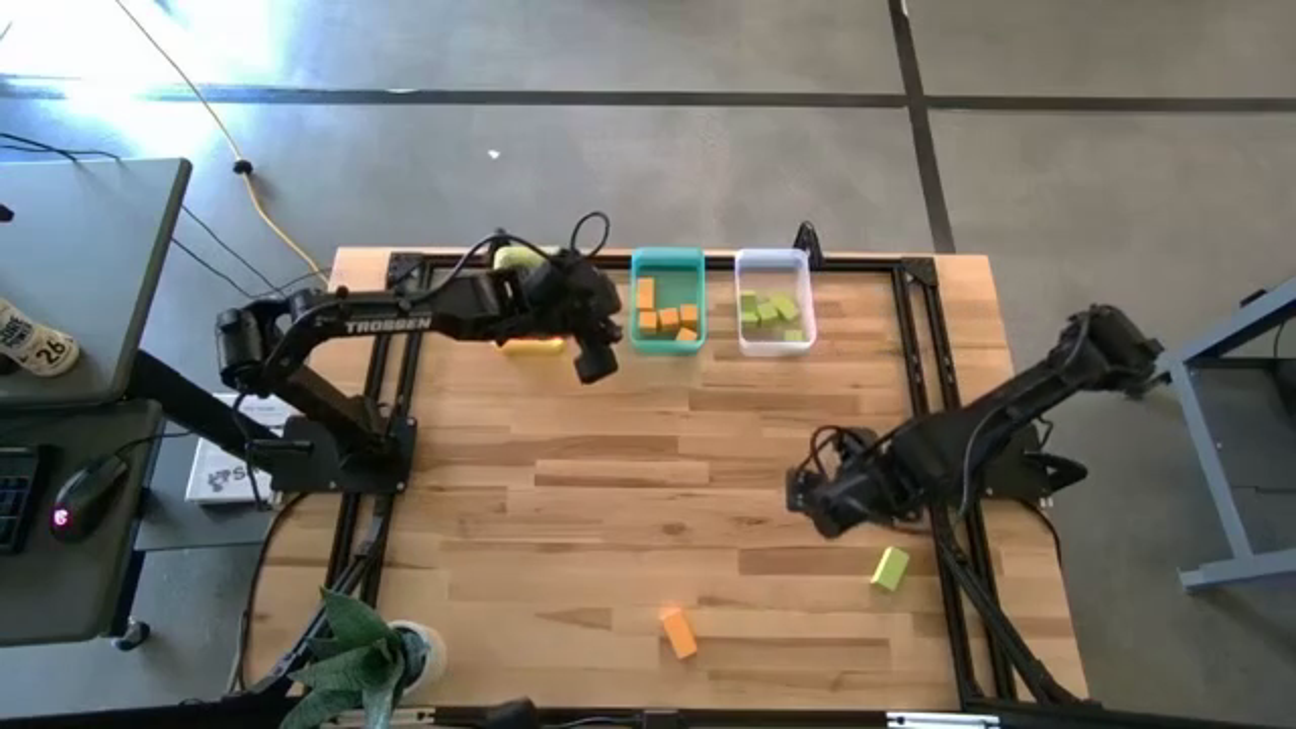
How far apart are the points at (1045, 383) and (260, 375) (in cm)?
81.0
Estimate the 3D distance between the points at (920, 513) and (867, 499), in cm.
17.7
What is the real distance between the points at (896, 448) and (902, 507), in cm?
6.4
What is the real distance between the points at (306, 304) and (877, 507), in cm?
64.8
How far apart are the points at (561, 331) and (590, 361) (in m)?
0.060
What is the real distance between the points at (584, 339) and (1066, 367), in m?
0.573
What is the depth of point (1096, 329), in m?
0.700
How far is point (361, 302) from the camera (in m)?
0.702
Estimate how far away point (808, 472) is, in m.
0.821
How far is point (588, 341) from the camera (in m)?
0.906
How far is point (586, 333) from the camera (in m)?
0.908
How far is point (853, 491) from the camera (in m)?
0.692
